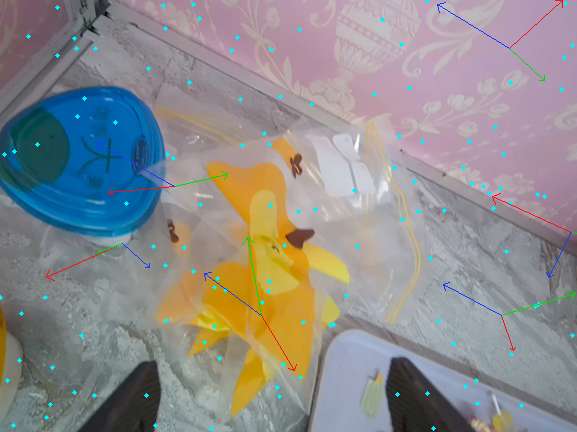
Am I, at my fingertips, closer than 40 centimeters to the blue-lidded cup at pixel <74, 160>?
yep
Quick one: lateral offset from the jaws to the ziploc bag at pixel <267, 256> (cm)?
left by 0.4 centimeters
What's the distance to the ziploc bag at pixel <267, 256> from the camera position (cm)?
17.2 centimeters
